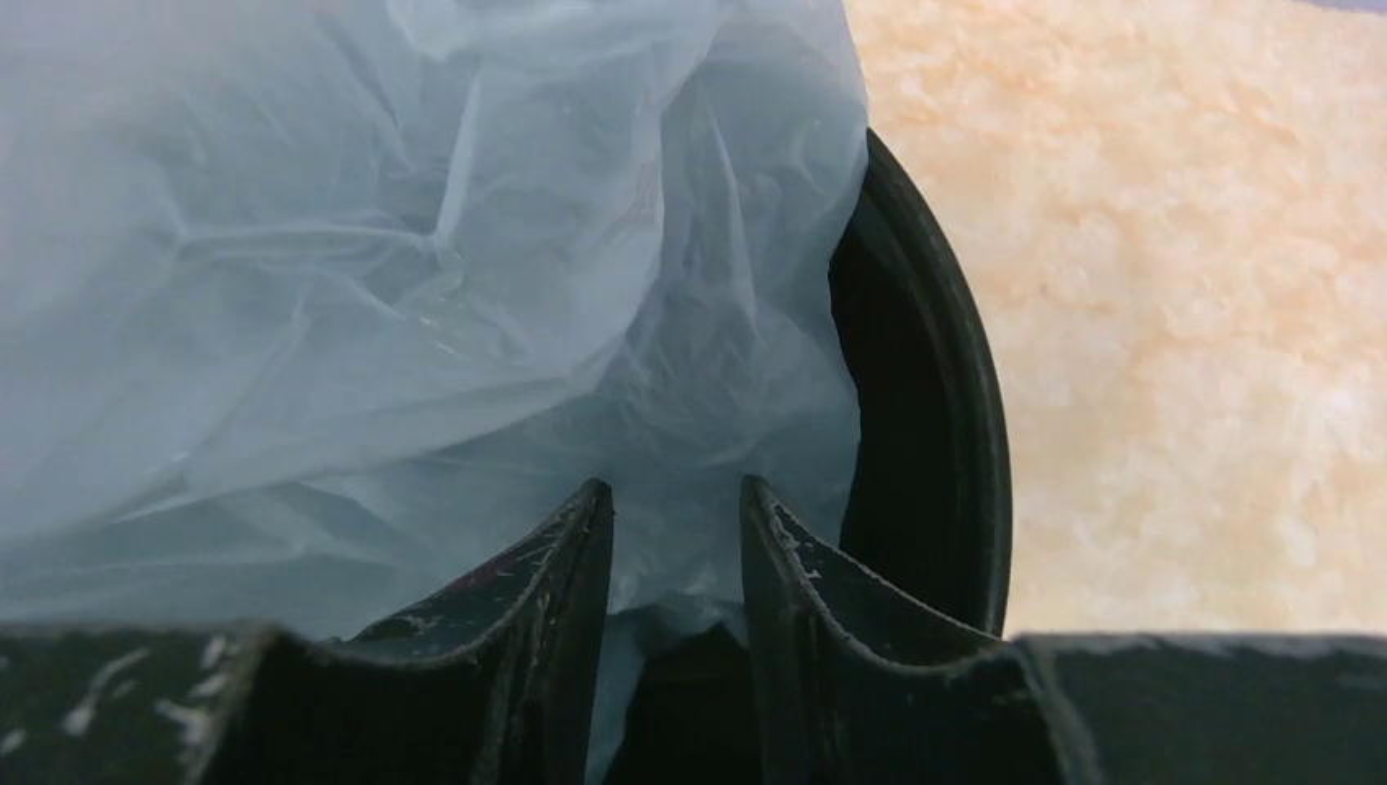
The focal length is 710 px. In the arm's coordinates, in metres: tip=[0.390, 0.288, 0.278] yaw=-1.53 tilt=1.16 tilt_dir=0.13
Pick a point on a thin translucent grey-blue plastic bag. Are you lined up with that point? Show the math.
Thin translucent grey-blue plastic bag: pixel (421, 236)
Going straight down, the gripper lands at: (675, 494)
Offset right in the image ≈ -0.047 m
Offset up in the image ≈ 0.051 m
Image right, in the arm's axes = (cos(yaw), sin(yaw)) = (cos(-1.53), sin(-1.53)) = (0.041, -0.999)
Image up, in the arm's axes = (-sin(yaw), cos(yaw)) = (0.999, 0.041)
Move = offset right × image right + offset up × image up = -0.047 × (0.041, -0.999) + 0.051 × (0.999, 0.041) = (0.049, 0.049) m
New position = tip + move = (0.390, 0.288) + (0.049, 0.049) = (0.439, 0.337) m
Length of the move = √(0.049² + 0.049²) = 0.069 m
Lined up (within 0.02 m)? 0.069 ≥ 0.02, so no
